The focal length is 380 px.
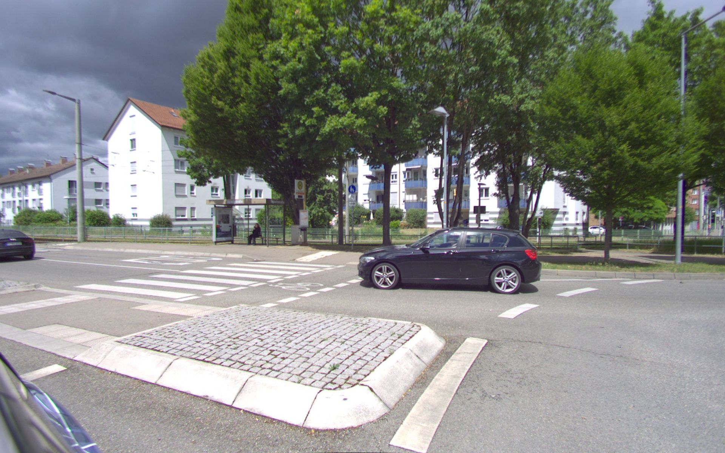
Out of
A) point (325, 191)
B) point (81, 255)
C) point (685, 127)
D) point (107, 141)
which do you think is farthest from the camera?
point (107, 141)

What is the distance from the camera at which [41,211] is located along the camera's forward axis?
52848 millimetres

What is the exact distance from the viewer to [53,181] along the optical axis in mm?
57815

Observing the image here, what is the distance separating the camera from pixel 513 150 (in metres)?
17.2

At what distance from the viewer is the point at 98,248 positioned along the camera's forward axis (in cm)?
2106

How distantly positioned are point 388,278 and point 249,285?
3.70 meters

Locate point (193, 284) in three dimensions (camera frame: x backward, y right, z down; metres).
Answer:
(-9.42, -4.09, 1.43)

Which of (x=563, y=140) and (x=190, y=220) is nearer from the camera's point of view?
(x=563, y=140)

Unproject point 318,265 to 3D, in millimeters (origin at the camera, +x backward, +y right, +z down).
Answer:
(-13322, -1372, 1392)

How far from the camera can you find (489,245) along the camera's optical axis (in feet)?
27.5

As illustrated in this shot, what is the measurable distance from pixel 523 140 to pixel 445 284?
994 cm

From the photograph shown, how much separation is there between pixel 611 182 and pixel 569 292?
4910 mm

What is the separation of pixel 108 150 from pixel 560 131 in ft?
177

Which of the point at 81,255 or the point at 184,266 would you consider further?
the point at 81,255

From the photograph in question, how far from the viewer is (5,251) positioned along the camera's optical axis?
15186 mm

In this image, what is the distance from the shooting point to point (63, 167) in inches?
2432

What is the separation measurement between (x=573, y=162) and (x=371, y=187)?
41246 millimetres

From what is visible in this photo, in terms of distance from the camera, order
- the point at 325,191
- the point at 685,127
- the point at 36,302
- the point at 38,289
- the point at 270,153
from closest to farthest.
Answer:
the point at 36,302, the point at 38,289, the point at 685,127, the point at 270,153, the point at 325,191

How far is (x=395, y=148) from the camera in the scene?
1860 centimetres

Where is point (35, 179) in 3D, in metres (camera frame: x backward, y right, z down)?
(-61.86, -52.82, -7.27)

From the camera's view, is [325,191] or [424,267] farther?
[325,191]

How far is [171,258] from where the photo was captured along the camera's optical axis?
1633 cm

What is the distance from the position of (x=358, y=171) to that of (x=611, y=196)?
4563 centimetres
